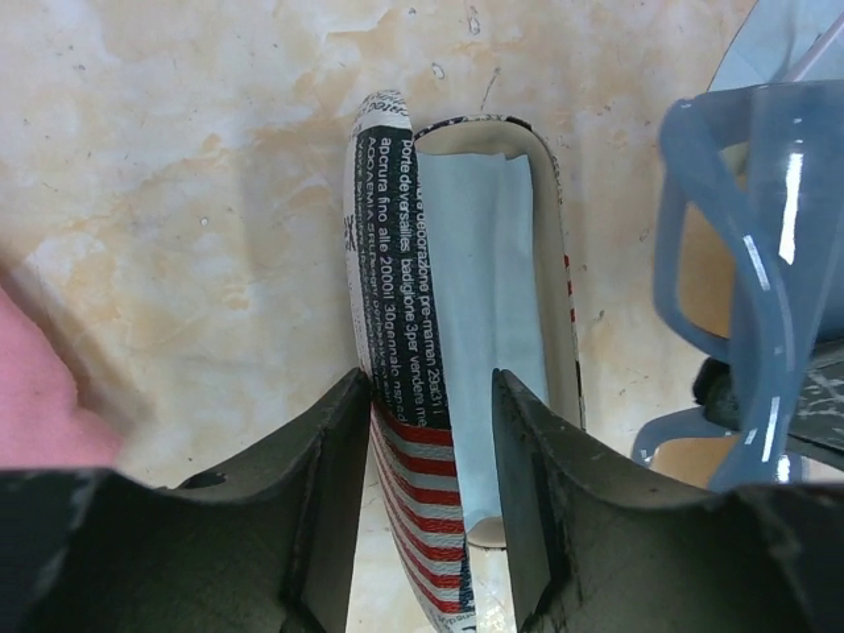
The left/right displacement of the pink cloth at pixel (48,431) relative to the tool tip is 10.7cm left.
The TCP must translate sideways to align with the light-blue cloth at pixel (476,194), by 1.4cm right.
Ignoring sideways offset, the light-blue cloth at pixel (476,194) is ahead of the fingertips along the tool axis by 5.8cm.
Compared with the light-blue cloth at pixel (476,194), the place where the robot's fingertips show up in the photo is lower.
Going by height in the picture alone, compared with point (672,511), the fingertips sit higher.
